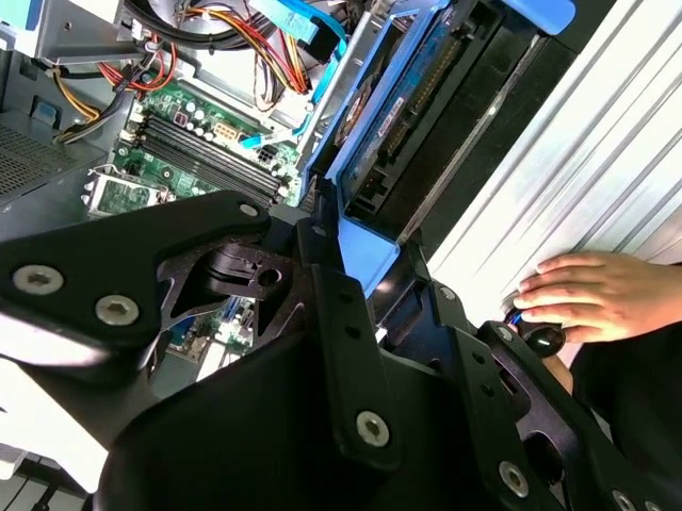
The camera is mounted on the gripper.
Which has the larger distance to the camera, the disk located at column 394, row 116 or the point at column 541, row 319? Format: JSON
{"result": "point at column 541, row 319"}
